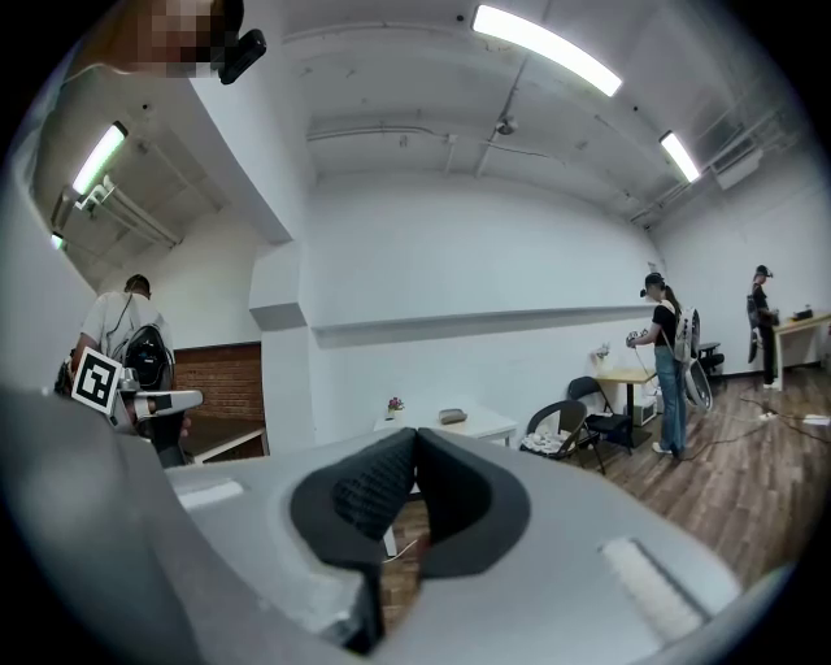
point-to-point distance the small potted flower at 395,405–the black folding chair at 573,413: 1439 mm
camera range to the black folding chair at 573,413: 1280 mm
